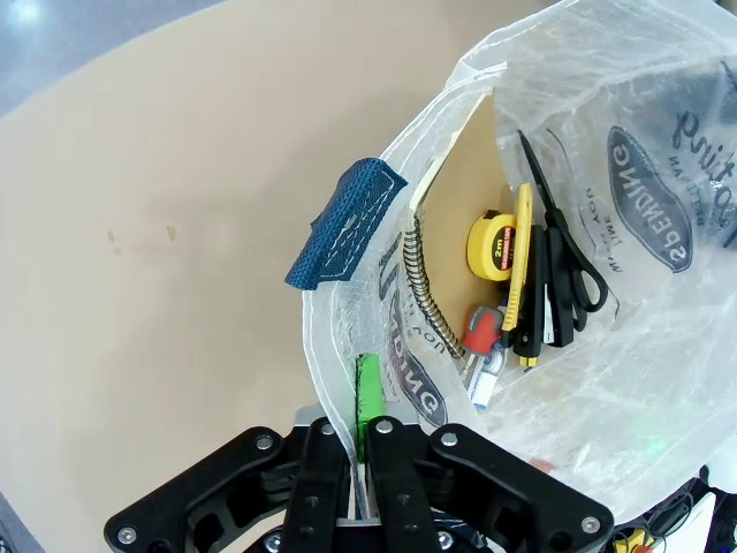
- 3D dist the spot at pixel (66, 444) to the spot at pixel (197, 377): 18 centimetres.
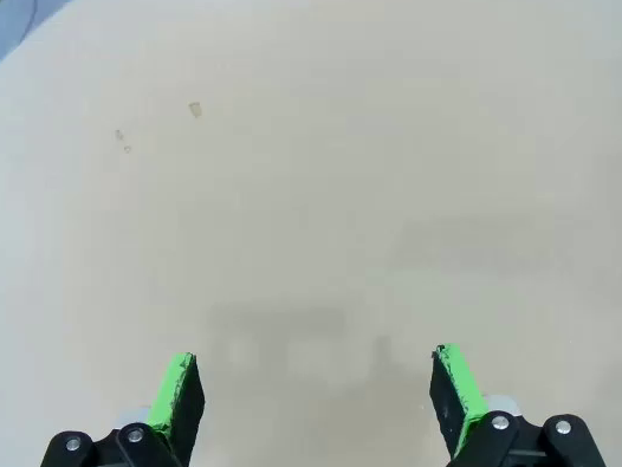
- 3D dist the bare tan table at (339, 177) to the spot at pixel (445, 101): 9 centimetres.
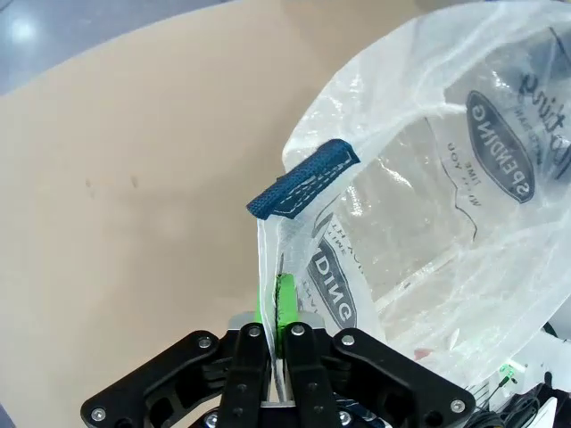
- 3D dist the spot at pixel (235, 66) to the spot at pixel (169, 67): 8 centimetres.
